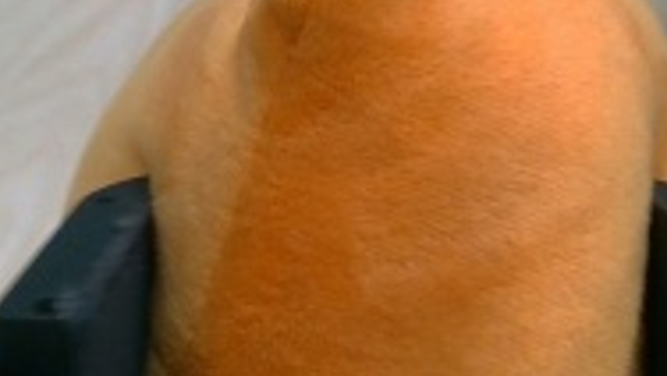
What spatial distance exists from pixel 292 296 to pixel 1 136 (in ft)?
0.626

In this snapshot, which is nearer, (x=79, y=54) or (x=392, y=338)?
(x=392, y=338)

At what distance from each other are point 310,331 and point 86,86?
0.202m

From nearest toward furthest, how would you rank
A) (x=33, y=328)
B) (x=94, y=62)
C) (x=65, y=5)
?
(x=33, y=328) < (x=94, y=62) < (x=65, y=5)

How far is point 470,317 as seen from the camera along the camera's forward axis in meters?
0.077

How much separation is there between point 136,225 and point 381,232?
26 mm

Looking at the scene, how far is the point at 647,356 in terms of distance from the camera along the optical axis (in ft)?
0.295

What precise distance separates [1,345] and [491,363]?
0.149 ft

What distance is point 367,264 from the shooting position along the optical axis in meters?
0.078

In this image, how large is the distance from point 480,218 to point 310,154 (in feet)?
0.061

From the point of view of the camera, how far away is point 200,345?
0.262ft

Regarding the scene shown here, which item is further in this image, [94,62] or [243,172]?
[94,62]

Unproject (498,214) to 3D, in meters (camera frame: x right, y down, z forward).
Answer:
(0.017, 0.003, 0.078)

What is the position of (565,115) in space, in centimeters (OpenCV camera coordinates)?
(2.4, -0.8, 8.1)

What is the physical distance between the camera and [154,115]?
0.094m

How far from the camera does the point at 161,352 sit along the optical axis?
0.082 meters

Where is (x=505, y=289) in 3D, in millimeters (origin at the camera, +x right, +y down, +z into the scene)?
(17, 10, 77)

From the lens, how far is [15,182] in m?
0.226

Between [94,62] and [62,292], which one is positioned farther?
[94,62]

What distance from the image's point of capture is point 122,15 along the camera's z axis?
28.6cm

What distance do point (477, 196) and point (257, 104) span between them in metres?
0.025

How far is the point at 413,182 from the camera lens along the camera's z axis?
78 mm

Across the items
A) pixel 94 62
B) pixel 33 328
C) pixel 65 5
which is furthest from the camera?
pixel 65 5
